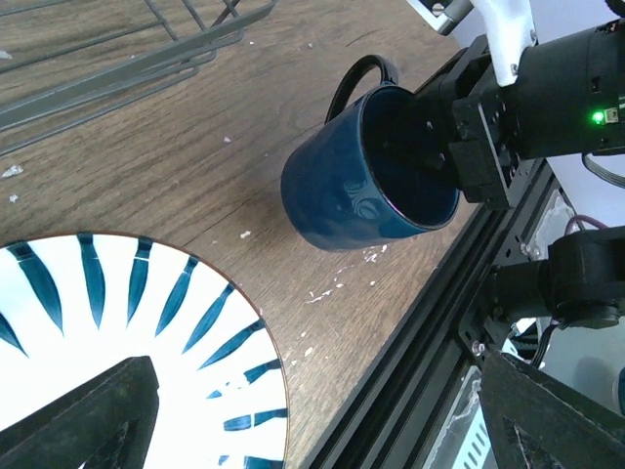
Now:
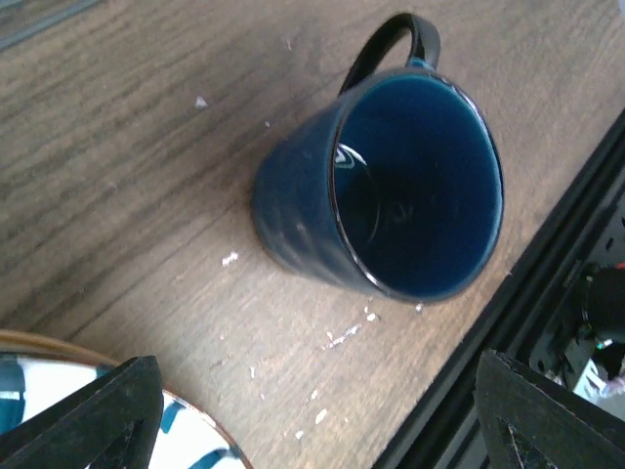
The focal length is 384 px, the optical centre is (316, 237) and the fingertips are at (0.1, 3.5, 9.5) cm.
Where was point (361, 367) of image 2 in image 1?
[335, 320]
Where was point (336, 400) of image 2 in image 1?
[318, 341]
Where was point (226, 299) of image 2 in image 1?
[243, 260]
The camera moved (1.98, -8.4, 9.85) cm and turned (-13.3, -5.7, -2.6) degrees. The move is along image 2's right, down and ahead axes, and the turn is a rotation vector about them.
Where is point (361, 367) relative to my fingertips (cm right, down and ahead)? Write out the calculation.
In image 1: (335, 320)
Lens distortion: small
With the camera's turn undone = (335, 320) rotated by (13.3, 5.7, 2.6) degrees = (371, 232)
Shift in y = 232 - 367 = -135 px
Pixels from centre = 232 - 237 = -5 px
Depth = (focal length × move down - pixels from centre × move ahead) / shift = (384 × (-8.4) - (-5) × 9.85) / (-135) = (-3225.6 - (-49.25)) / (-135) = -3176.35 / (-135) = 23.5 cm
Right of the camera = (x - centre x) × depth / focal length = (361 - 316) × 23.5 / 384 = 2.8 cm
Down from the camera = (y - centre y) × depth / focal length = (367 - 237) × 23.5 / 384 = 8.0 cm
Offset = (right, down, depth) - fingertips = (2.8, 8.0, 23.5) - (0.1, 3.5, 9.5) = (2.7, 4.5, 14.0) cm
Would closing now pinch that exact spot? no
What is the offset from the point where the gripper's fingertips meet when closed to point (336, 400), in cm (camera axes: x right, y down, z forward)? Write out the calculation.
In image 1: (318, 341)
Lens distortion: small
With the camera's turn undone = (318, 341) rotated by (13.3, 5.7, 2.6) degrees = (353, 251)
Shift in y = 251 - 400 = -149 px
Pixels from centre = 251 - 237 = 14 px
Depth = (focal length × move down - pixels from centre × move ahead) / shift = (384 × (-8.4) - 14 × 9.85) / (-149) = (-3225.6 - 137.9) / (-149) = -3363.5 / (-149) = 22.6 cm
Right of the camera = (x - centre x) × depth / focal length = (336 - 316) × 22.6 / 384 = 1.2 cm
Down from the camera = (y - centre y) × depth / focal length = (400 - 237) × 22.6 / 384 = 9.6 cm
Offset = (right, down, depth) - fingertips = (1.2, 9.6, 22.6) - (0.1, 3.5, 9.5) = (1.1, 6.1, 13.1) cm
Would closing now pinch that exact spot? no
